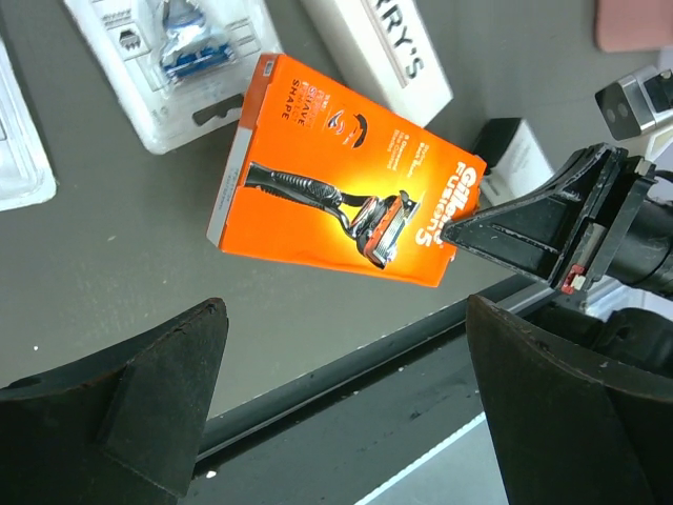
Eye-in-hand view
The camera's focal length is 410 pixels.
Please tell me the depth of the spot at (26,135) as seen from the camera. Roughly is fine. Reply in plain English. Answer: About 8 inches.
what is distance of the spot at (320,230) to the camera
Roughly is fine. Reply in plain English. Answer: It's about 9 inches away.
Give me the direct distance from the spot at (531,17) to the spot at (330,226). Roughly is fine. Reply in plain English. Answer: ~13 inches
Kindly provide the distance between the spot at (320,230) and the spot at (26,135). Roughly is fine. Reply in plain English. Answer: I'd say 6 inches.
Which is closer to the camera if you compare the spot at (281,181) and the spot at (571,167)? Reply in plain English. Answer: The spot at (281,181) is nearer.
